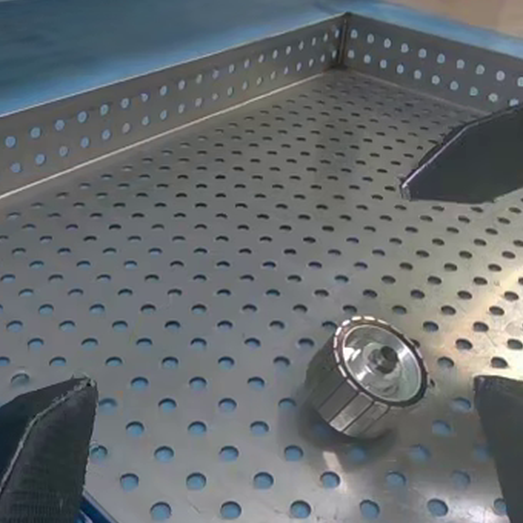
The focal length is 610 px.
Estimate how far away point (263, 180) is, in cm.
33.9
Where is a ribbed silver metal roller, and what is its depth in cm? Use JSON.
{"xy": [366, 376], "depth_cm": 19.9}
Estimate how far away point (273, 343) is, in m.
0.239
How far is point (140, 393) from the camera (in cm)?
21.7
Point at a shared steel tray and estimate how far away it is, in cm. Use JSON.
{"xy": [165, 234], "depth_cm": 29.5}
